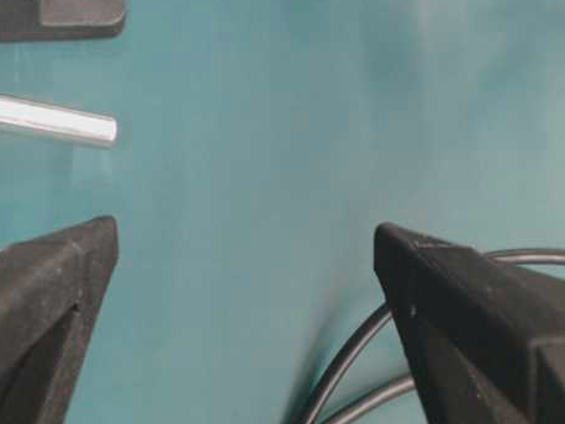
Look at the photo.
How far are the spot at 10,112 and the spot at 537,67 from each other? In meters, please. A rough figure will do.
Approx. 0.24 m.
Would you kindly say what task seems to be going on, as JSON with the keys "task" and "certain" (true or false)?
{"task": "the open gripper may be about to pick something up from the surface", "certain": false}
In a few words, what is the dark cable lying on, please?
A blue-green surface.
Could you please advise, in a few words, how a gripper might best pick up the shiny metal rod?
Grip it across its narrow width.
